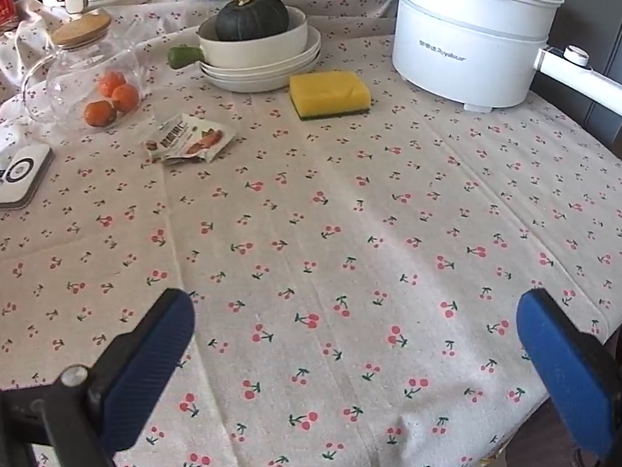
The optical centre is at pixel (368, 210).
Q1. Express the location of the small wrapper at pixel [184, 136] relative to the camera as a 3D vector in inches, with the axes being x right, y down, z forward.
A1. (-7.3, -2.1, 15.4)

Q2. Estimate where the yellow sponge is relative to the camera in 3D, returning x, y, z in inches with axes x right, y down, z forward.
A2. (-1.5, -4.0, 16.9)

